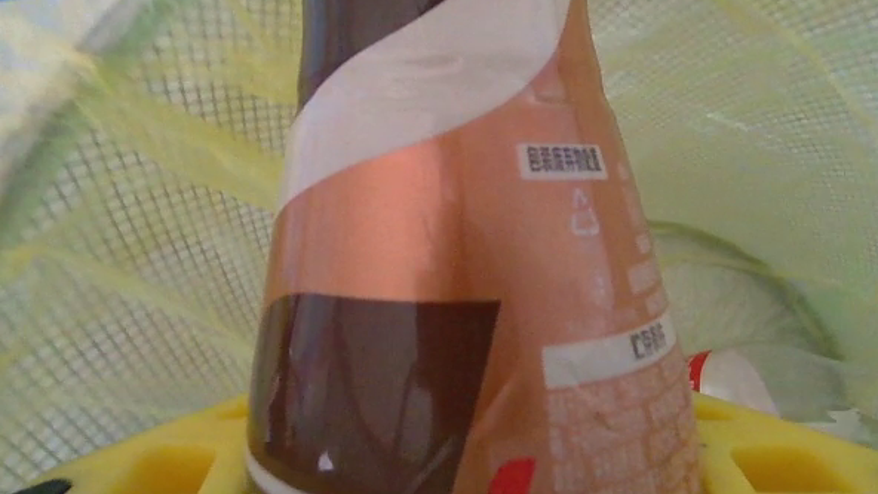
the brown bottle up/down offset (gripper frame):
Up: 1.3 inches.
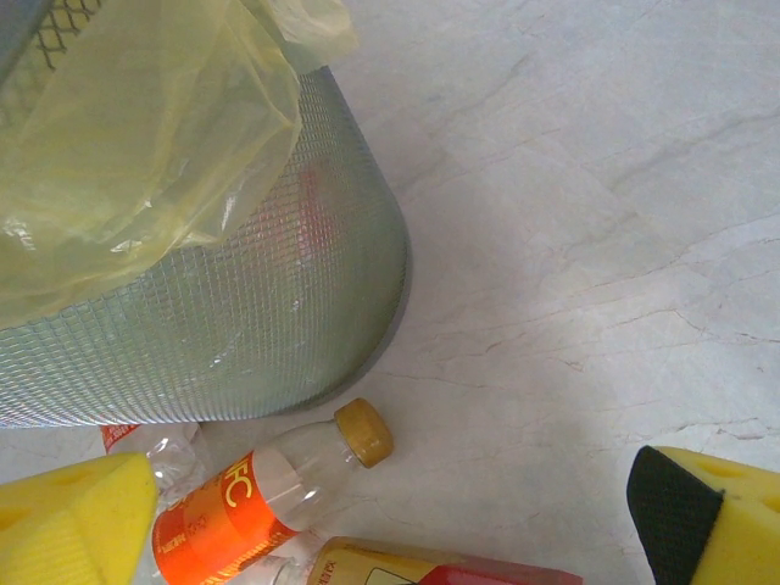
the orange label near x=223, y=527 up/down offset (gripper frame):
Down: 6.6 inches.
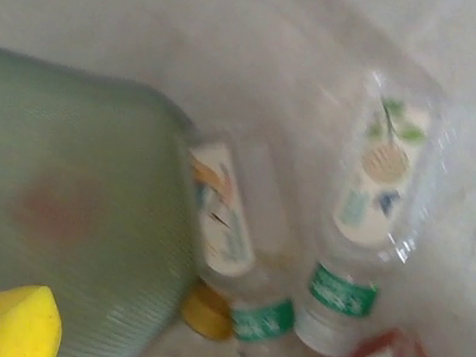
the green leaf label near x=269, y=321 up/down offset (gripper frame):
Down: 6.2 inches.
